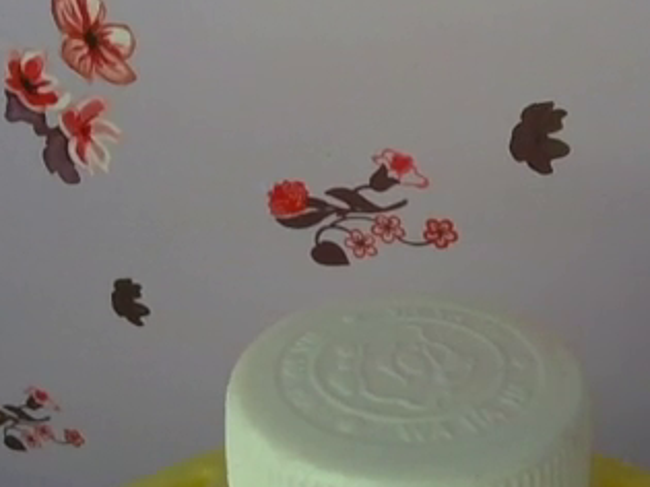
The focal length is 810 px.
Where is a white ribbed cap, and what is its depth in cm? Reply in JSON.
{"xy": [409, 434], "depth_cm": 6.3}
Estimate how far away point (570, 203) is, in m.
0.448
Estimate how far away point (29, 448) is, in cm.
71.4
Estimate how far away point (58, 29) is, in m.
0.498
